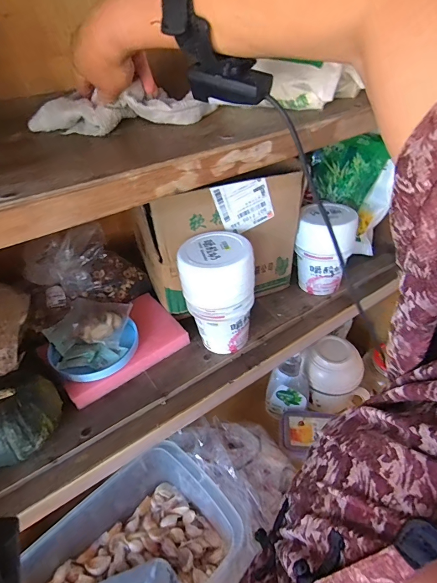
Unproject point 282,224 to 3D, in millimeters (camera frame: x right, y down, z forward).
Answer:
(97, -102, 532)

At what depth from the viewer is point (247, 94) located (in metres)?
0.293

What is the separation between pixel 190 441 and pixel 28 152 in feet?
1.445

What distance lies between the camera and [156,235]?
467 mm

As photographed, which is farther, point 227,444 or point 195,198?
point 227,444

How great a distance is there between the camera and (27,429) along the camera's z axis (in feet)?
1.251

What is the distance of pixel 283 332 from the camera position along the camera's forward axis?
0.549 m

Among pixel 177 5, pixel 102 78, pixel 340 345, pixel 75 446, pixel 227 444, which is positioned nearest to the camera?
pixel 177 5

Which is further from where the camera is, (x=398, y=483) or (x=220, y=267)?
(x=220, y=267)

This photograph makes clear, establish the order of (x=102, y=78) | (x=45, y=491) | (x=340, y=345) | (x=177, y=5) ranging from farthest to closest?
(x=340, y=345) → (x=45, y=491) → (x=102, y=78) → (x=177, y=5)

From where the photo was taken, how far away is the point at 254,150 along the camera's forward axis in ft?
1.114

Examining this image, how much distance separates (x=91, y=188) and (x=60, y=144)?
157mm

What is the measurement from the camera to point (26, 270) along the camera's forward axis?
531 millimetres

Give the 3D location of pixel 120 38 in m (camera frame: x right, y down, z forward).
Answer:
(-0.079, -0.203, 0.282)

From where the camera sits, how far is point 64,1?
1.487 feet

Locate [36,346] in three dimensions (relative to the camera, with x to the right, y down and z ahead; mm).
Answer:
(-268, 80, 522)

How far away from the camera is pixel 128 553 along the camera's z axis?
1.764ft

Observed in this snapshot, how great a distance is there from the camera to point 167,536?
55.1 centimetres

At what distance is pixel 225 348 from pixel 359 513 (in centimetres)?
31.8

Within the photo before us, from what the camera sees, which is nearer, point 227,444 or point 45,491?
point 45,491

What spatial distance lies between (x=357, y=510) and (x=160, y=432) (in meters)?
0.283

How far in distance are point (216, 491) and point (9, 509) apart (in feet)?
0.877

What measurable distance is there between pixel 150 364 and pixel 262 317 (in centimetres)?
18.9
